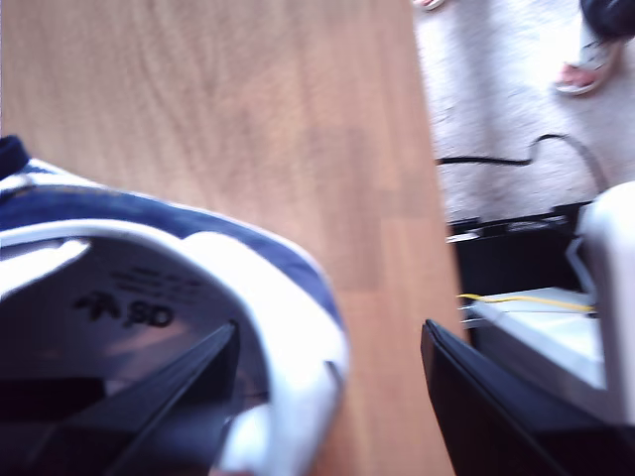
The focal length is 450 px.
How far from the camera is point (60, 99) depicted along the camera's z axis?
19.7cm

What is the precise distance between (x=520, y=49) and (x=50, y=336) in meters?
1.162

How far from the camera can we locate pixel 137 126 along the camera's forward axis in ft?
0.653

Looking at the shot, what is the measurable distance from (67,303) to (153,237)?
58 millimetres

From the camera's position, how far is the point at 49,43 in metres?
0.195

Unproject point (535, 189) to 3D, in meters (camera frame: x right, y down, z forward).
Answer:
(0.505, -0.115, 1.082)

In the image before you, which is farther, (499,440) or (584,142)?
(584,142)

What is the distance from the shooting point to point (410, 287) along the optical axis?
208 millimetres

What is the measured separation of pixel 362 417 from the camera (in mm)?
210

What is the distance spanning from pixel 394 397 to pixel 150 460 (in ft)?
0.489

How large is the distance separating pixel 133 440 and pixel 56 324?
120mm

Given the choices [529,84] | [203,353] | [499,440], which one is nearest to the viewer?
[499,440]

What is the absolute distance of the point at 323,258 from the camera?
8.10 inches

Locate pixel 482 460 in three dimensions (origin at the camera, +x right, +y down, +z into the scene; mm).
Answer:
(33, 47, 95)

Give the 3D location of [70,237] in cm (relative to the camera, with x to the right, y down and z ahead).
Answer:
(-7.5, 0.0, 13.6)

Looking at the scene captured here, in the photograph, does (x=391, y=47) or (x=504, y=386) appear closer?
(x=504, y=386)

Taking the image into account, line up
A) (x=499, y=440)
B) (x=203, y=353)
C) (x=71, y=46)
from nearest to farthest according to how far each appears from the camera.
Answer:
(x=499, y=440) < (x=203, y=353) < (x=71, y=46)

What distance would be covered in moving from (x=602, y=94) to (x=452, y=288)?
1.122 m

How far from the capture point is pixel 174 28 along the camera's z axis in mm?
197

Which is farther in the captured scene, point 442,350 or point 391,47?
point 391,47

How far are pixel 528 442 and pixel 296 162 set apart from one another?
0.151 meters

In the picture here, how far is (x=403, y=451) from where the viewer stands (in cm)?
21.1

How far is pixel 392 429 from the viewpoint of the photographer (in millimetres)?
211
